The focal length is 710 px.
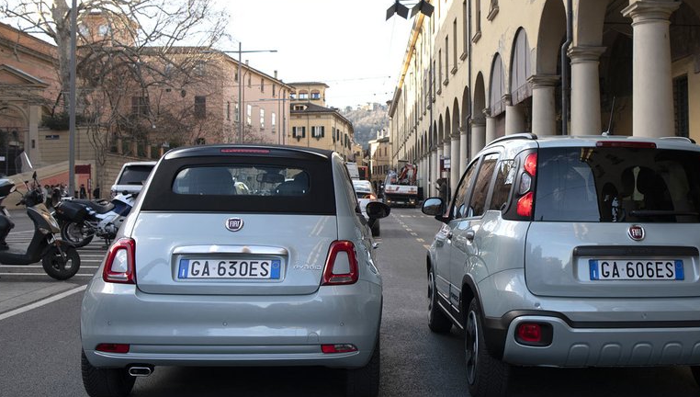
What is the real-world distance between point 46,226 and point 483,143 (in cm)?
2194

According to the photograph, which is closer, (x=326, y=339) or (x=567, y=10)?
(x=326, y=339)

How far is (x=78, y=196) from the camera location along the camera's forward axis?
38.3 m

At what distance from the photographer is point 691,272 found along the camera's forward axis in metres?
3.89

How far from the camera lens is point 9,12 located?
34.6 m

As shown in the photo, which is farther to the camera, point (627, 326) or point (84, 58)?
point (84, 58)

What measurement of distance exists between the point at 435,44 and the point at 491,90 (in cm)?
2052

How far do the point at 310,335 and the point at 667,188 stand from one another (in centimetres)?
227

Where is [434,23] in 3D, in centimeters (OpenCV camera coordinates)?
(568, -1180, 4759)

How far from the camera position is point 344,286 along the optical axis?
404 centimetres

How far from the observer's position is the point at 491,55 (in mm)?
25502

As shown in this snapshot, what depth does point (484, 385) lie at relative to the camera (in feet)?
13.9

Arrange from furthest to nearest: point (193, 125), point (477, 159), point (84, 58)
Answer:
point (193, 125) → point (84, 58) → point (477, 159)

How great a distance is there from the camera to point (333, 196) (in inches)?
173

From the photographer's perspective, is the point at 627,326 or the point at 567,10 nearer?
the point at 627,326

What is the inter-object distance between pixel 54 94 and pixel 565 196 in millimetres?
58088

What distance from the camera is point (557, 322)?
3.81m

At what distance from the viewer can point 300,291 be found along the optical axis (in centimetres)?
399

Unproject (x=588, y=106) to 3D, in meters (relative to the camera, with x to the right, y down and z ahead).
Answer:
(5.03, -1.95, 14.67)

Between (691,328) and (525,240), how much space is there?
1.03 meters

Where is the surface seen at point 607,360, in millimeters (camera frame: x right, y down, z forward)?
(1435, 903, 3852)

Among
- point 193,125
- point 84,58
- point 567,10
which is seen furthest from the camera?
point 193,125

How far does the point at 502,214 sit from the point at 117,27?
116 feet
